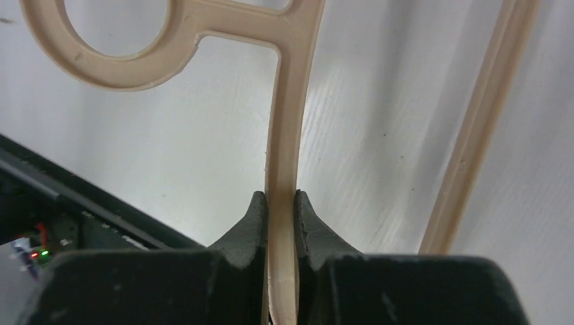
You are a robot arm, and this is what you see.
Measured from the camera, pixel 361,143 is 22.2 centimeters away.
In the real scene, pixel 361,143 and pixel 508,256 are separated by 12.9 centimeters, point to point.
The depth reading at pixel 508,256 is 20.3 centimeters.
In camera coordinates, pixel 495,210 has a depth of 19.9 centimeters.
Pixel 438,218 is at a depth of 21.3 centimeters.
